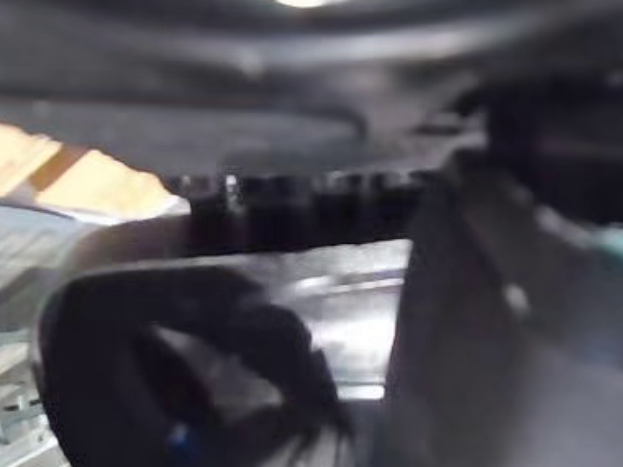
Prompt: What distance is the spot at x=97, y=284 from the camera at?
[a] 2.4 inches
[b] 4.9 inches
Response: b

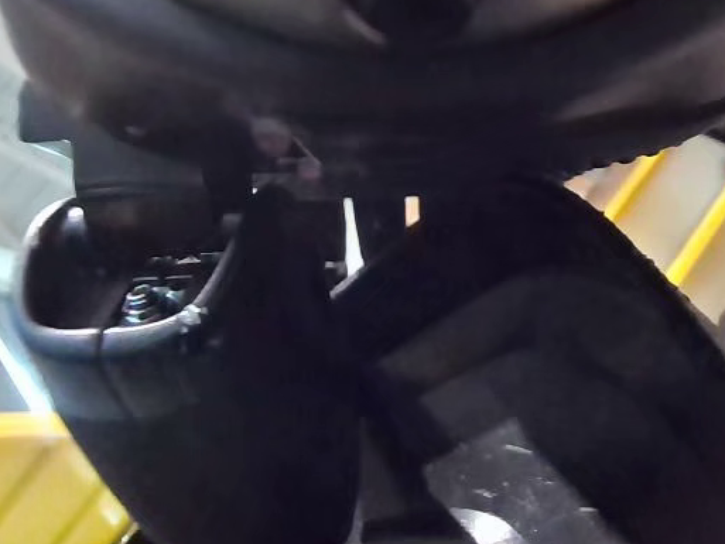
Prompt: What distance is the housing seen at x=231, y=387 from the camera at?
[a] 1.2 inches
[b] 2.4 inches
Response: b

